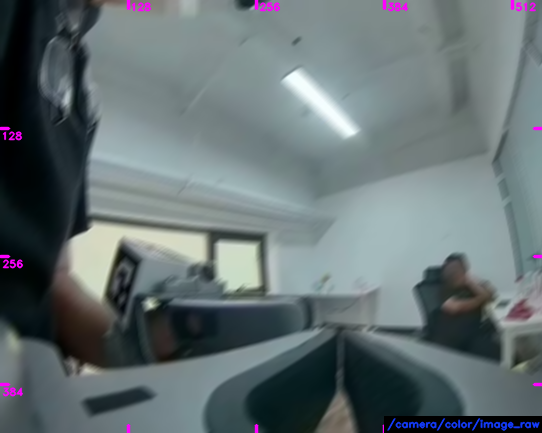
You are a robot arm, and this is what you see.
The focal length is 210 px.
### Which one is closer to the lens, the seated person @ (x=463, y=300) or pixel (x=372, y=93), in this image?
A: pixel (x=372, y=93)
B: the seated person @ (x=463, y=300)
B

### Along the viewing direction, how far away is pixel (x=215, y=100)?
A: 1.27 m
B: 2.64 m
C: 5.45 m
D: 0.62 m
B

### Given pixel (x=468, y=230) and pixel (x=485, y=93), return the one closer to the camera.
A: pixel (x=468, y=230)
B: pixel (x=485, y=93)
B

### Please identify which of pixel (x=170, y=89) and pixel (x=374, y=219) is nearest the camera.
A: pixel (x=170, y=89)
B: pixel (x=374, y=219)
A

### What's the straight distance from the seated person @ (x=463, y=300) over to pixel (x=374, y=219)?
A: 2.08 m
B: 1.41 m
A

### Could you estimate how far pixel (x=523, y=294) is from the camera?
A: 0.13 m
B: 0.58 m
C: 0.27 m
B

